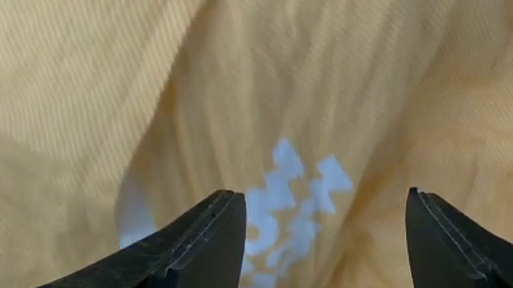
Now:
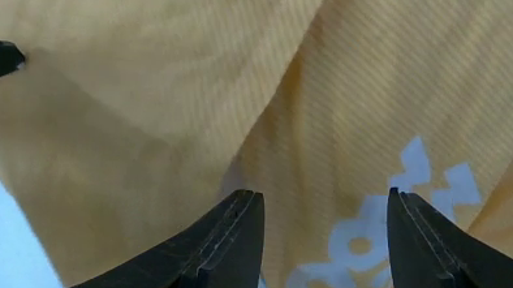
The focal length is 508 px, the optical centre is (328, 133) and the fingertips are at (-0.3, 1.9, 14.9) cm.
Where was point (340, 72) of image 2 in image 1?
[208, 91]
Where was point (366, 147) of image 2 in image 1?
[241, 150]
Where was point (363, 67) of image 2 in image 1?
[227, 85]
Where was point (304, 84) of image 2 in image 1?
[179, 103]
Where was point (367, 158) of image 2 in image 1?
[243, 159]
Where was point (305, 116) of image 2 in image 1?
[184, 129]
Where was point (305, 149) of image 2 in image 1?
[189, 156]
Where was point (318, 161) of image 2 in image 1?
[202, 165]
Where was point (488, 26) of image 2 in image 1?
[327, 43]
